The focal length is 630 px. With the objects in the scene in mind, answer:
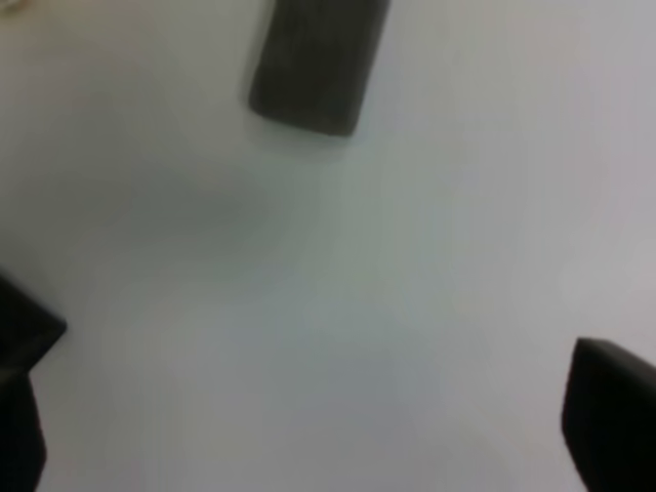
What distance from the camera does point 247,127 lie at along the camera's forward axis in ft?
1.074

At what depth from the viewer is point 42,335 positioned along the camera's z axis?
0.325m

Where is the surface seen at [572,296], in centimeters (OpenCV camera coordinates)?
(12.1, 1.9, 32.1)

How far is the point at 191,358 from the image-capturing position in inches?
13.22

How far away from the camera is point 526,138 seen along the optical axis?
318 millimetres

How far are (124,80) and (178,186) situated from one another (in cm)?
6.1

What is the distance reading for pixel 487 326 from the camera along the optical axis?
1.065 feet

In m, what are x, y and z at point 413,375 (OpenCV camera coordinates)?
(0.041, 0.061, 0.329)

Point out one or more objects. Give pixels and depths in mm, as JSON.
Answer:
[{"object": "blurred eraser", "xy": [319, 62], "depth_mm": 307}]

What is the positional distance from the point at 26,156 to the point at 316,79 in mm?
160

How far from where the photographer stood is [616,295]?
32.0 cm

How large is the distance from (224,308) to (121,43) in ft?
0.485

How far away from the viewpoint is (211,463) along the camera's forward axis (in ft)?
1.115

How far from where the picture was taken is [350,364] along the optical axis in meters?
0.331

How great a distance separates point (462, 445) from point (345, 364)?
74mm
